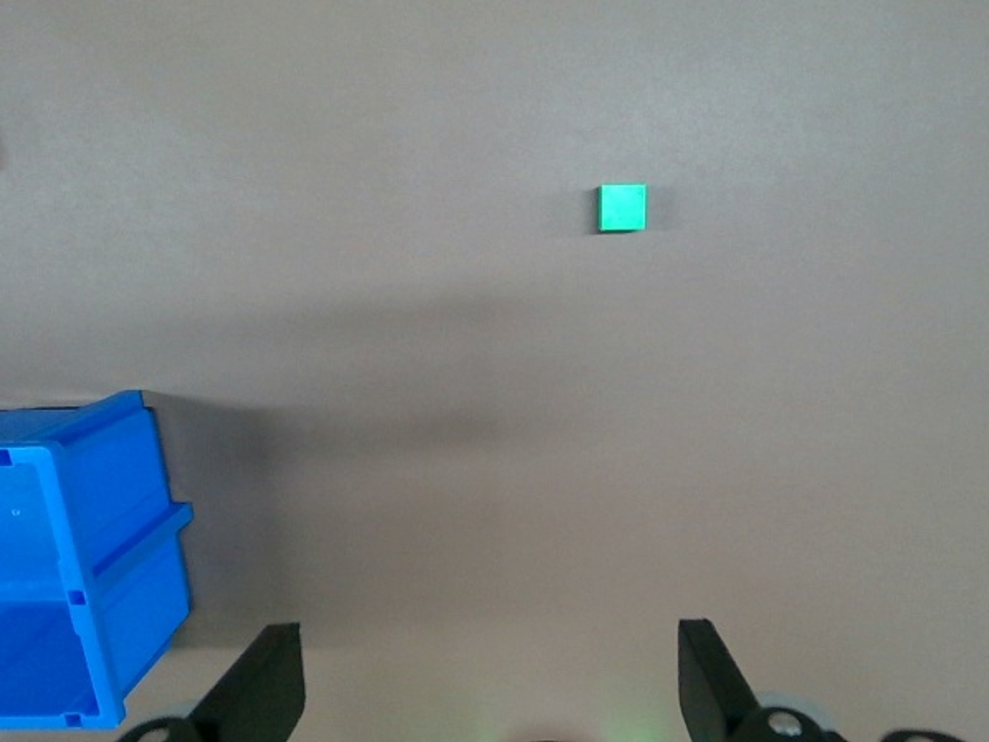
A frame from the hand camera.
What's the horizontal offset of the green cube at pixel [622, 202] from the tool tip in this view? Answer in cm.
Probably 8.5 centimetres to the right.
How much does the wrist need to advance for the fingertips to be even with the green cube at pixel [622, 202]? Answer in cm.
Something like 36.3 centimetres.
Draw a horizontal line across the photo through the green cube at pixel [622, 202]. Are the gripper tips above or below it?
In the photo, the gripper tips are below the green cube at pixel [622, 202].
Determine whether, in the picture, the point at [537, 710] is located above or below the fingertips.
In the picture, the point at [537, 710] is below the fingertips.
